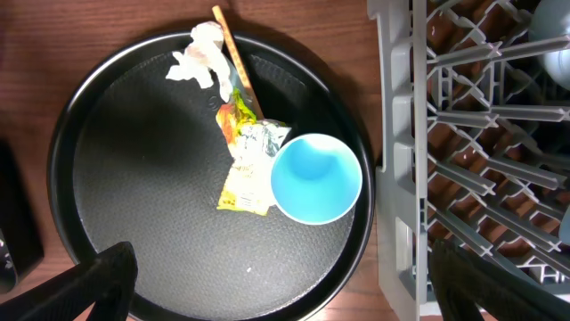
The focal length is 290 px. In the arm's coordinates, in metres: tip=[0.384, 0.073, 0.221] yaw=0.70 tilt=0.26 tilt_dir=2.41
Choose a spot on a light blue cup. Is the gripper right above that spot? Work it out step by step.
Light blue cup: pixel (315, 172)
Spot straight below the gripper: (290, 160)
Gap right in the picture: about 0.026 m
Gap up in the picture: about -0.016 m
Picture right, in the arm's axes = (cos(yaw), sin(yaw)) = (cos(0.70), sin(0.70)) = (0.765, 0.644)
Picture up, in the arm's axes = (-sin(yaw), cos(yaw)) = (-0.644, 0.765)
Move = gap right * picture right + gap up * picture up = 0.026 * (0.765, 0.644) + (-0.016) * (-0.644, 0.765) = (0.030, 0.005) m
Target = tip + move = (0.384, 0.073) + (0.030, 0.005) = (0.414, 0.078) m
Length of the move = sqrt(0.030^2 + 0.005^2) = 0.030 m
Lined up (within 0.02 m)? 0.030 >= 0.02, so no
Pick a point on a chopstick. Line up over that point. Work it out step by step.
Chopstick: pixel (216, 16)
Spot straight below the gripper: (290, 160)
Gap right in the picture: about -0.071 m
Gap up in the picture: about 0.136 m
Picture right, in the arm's axes = (cos(yaw), sin(yaw)) = (cos(0.70), sin(0.70)) = (0.765, 0.644)
Picture up, in the arm's axes = (-sin(yaw), cos(yaw)) = (-0.644, 0.765)
Move = gap right * picture right + gap up * picture up = -0.071 * (0.765, 0.644) + 0.136 * (-0.644, 0.765) = (-0.142, 0.058) m
Target = tip + move = (0.384, 0.073) + (-0.142, 0.058) = (0.242, 0.131) m
Length of the move = sqrt((-0.142)^2 + 0.058^2) = 0.153 m
Lined up to begin with (within 0.02 m)? 0.153 >= 0.02, so no
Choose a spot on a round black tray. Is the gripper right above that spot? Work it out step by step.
Round black tray: pixel (234, 266)
Spot straight below the gripper: (290, 160)
Gap right in the picture: about -0.066 m
Gap up in the picture: about -0.136 m
Picture right, in the arm's axes = (cos(yaw), sin(yaw)) = (cos(0.70), sin(0.70)) = (0.765, 0.644)
Picture up, in the arm's axes = (-sin(yaw), cos(yaw)) = (-0.644, 0.765)
Move = gap right * picture right + gap up * picture up = -0.066 * (0.765, 0.644) + (-0.136) * (-0.644, 0.765) = (0.037, -0.147) m
Target = tip + move = (0.384, 0.073) + (0.037, -0.147) = (0.421, -0.074) m
Length of the move = sqrt(0.037^2 + (-0.147)^2) = 0.152 m
Lined up (within 0.02 m)? 0.152 >= 0.02, so no
